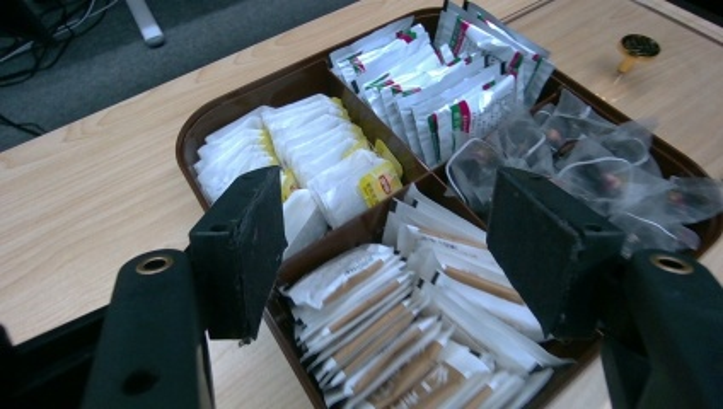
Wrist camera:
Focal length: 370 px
What distance is the silver packets at [444, 94] from the camera at in inches?
The camera is separated from the silver packets at [444, 94] by 9.8 in.
Measure the straight-line distance from the spot at [156, 103] to the spot at [278, 130]. (in inches)
The direct distance between the spot at [156, 103] and the spot at [278, 130] works out to 6.2 in.
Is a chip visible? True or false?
false
How far back from the lens is the spot at [174, 57] in inches?
The depth of the spot at [174, 57] is 55.6 in.
Find any white sachets and give the pixel.
[401, 326]
Locate any yellow-tagged tea bags and estimate the distance from the camera (inches).
[314, 154], 10.0 in
